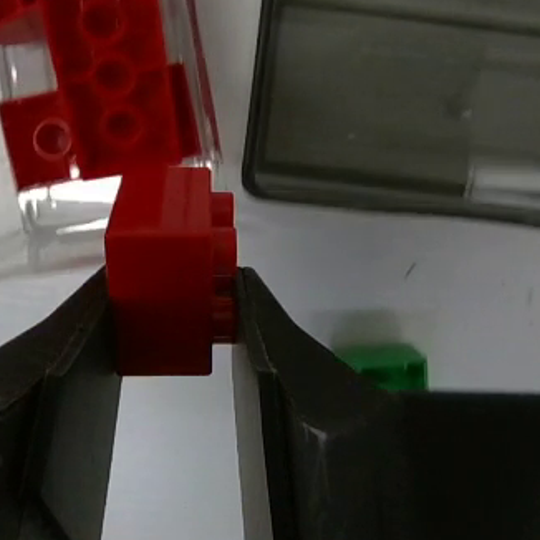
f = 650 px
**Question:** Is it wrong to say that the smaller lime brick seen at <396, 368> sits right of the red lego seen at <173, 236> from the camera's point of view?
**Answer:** No.

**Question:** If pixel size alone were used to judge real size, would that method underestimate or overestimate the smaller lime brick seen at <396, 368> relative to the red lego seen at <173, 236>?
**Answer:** Underestimate.

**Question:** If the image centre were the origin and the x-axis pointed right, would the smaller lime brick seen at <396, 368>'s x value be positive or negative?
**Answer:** Positive.

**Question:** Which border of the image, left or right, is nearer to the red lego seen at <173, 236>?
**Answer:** Left.

